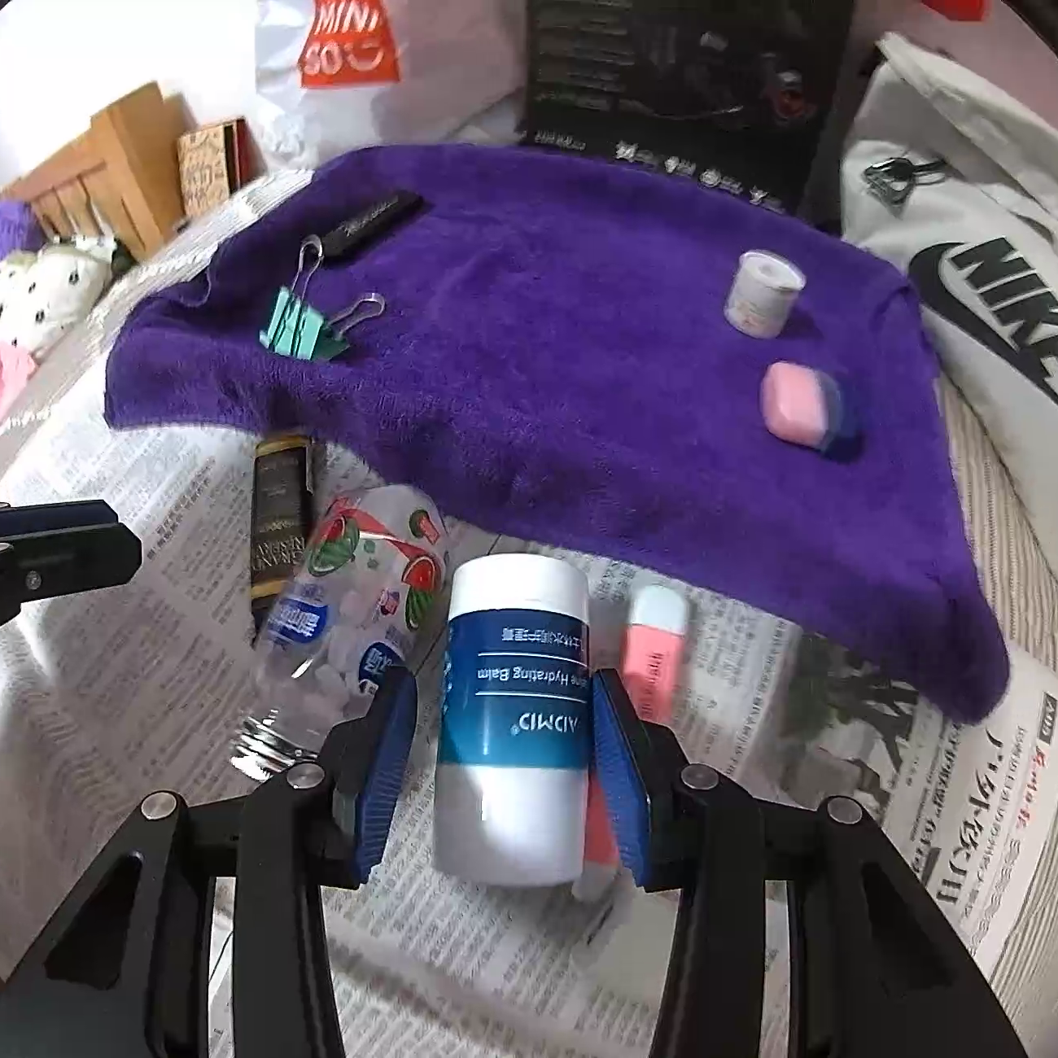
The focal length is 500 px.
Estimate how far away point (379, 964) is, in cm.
9.7
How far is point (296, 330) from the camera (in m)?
0.177
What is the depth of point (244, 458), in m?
0.175
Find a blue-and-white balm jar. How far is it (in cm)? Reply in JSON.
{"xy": [513, 736], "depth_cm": 9.7}
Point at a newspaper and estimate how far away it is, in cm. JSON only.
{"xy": [102, 699], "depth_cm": 12.8}
